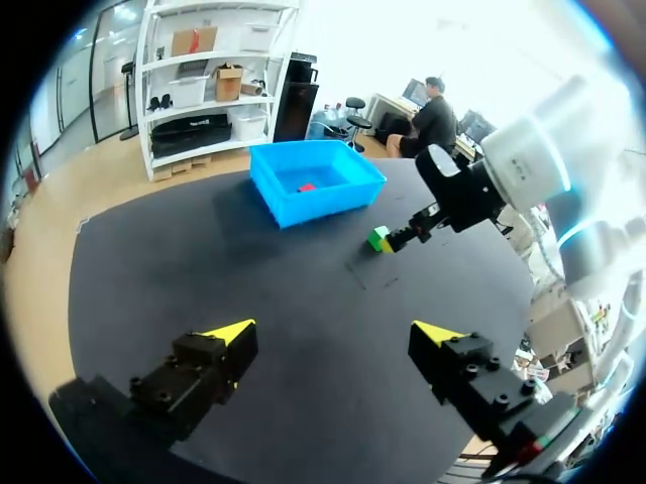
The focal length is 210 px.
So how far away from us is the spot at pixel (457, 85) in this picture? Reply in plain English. 1.97 metres from the camera.
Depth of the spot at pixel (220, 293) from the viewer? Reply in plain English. About 0.24 metres.
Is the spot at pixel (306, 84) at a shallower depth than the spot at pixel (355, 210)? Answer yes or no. No.
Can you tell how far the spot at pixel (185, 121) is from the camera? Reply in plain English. The camera is 1.22 metres from the spot at pixel (185, 121).
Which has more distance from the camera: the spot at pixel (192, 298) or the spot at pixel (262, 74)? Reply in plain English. It's the spot at pixel (262, 74).
